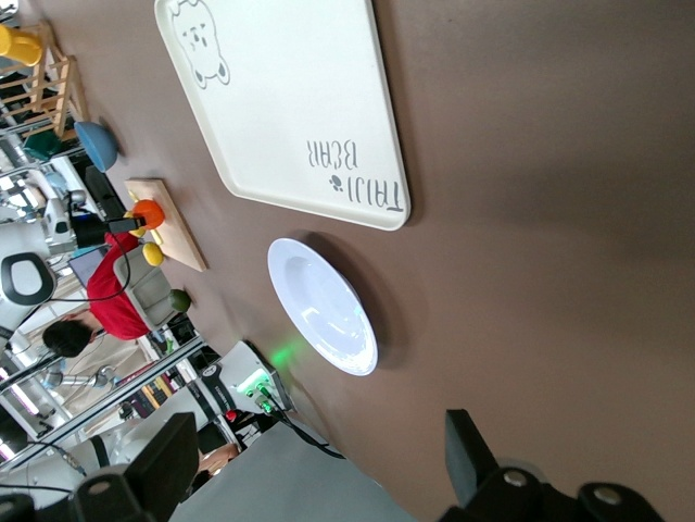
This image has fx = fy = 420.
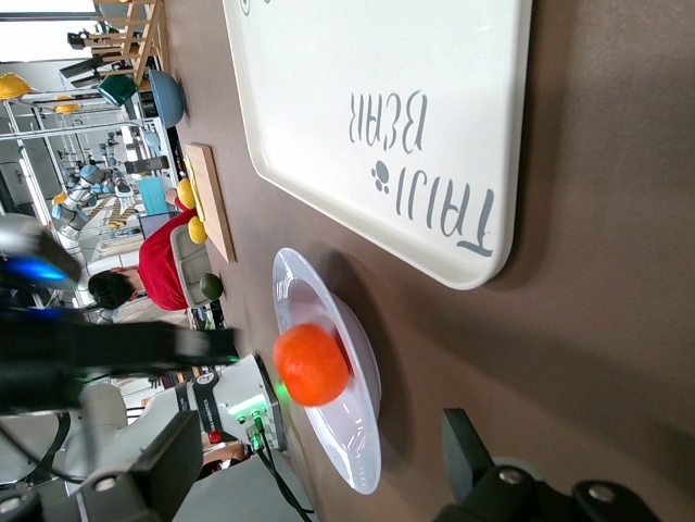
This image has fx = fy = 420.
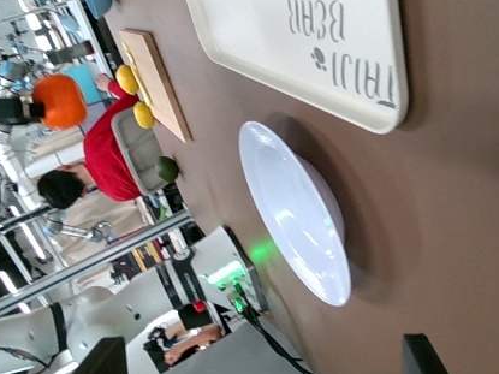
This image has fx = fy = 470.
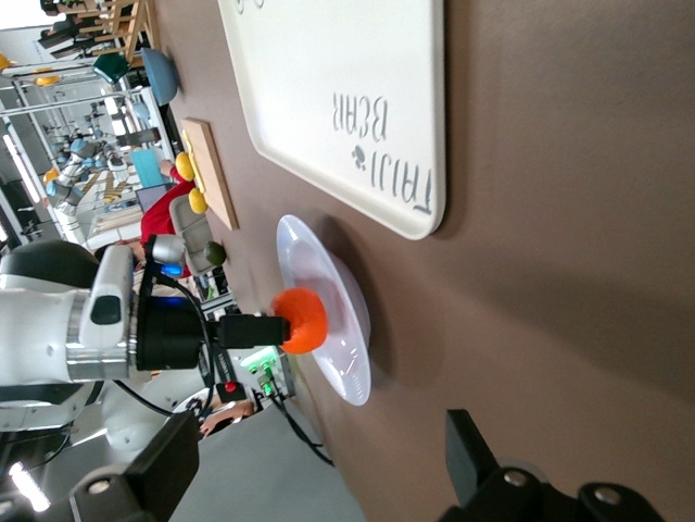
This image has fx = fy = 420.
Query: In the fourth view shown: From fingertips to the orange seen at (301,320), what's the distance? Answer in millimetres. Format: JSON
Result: {"result_mm": 298}
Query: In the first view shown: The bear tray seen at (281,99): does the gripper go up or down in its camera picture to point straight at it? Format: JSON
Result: {"result": "up"}
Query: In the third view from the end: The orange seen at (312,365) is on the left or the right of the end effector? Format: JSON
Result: {"result": "left"}
